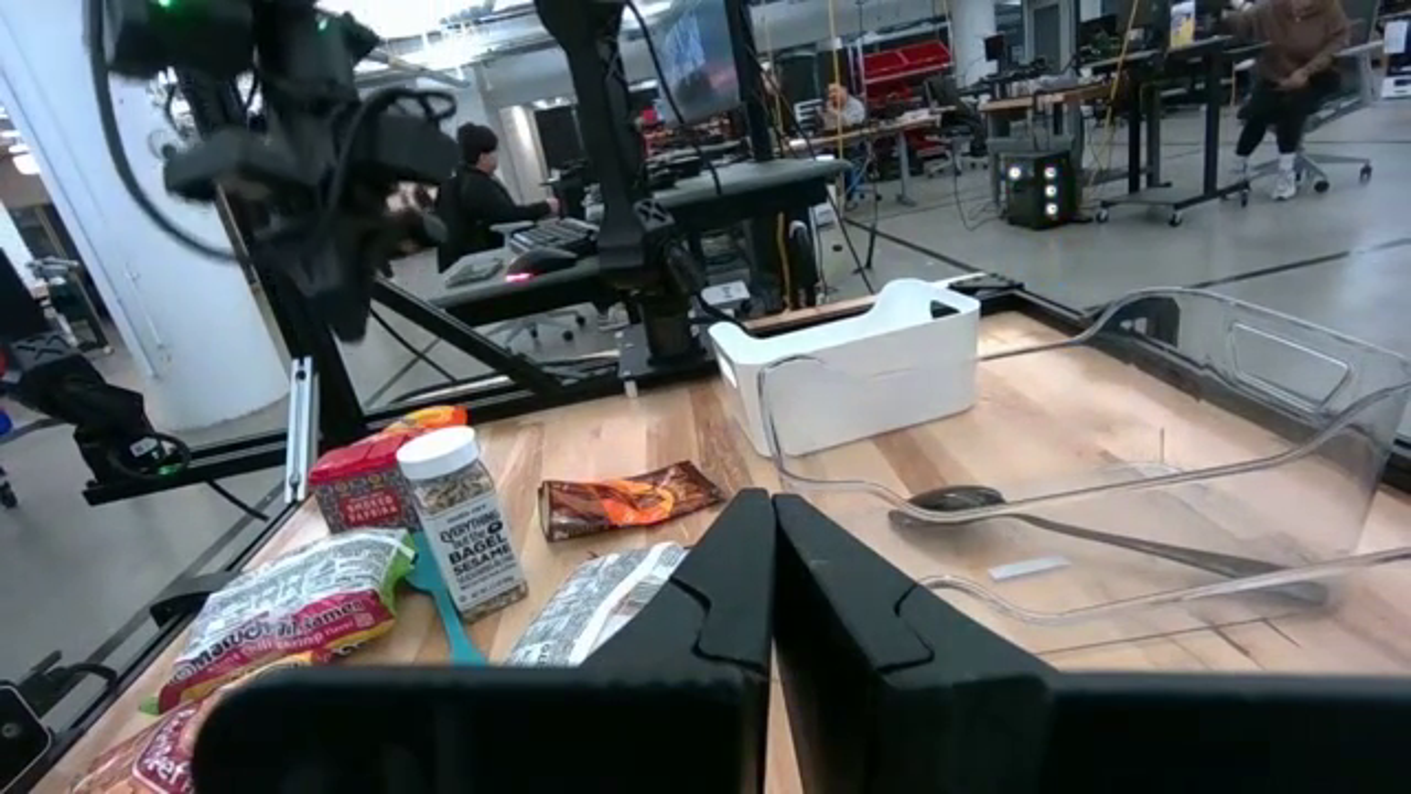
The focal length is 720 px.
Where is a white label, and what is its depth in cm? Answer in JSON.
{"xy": [468, 530], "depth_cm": 41.8}
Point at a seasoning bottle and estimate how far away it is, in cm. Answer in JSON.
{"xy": [437, 459], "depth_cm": 39.6}
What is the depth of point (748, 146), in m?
1.49
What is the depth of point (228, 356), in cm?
353.4
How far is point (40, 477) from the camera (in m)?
3.80
